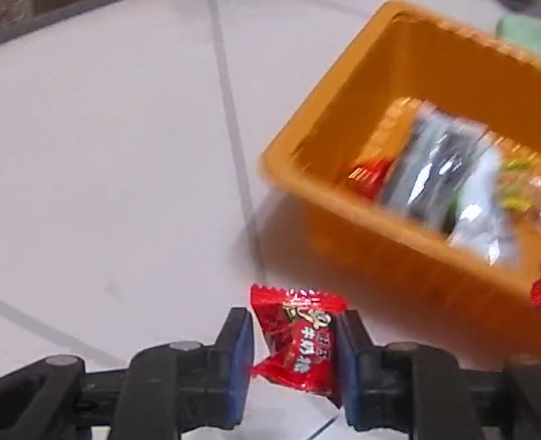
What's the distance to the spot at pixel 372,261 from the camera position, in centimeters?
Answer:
30.8 centimeters
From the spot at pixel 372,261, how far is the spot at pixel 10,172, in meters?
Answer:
0.231 meters
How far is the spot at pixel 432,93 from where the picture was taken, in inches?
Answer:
16.0 inches
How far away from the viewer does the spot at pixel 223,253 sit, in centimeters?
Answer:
31.7 centimeters
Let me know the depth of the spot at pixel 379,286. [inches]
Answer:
12.3 inches
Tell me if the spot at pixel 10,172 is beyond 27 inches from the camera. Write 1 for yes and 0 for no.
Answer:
0
